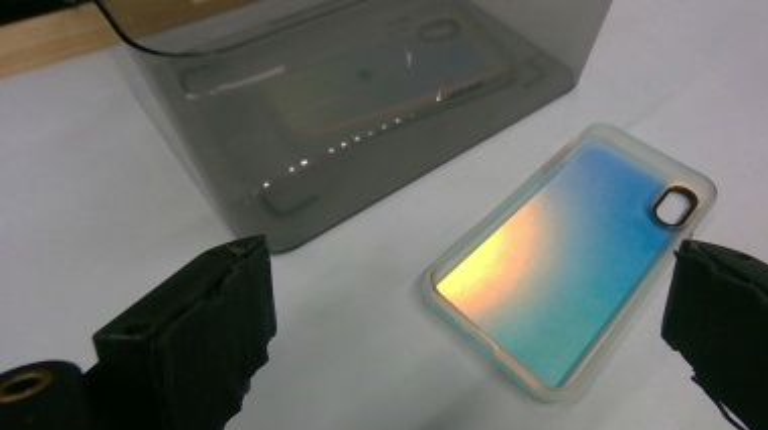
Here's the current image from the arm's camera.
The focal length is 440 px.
Looking at the picture, what's the actual width of the phone case near (540, 283)? Tell me briefly.
7.6 cm
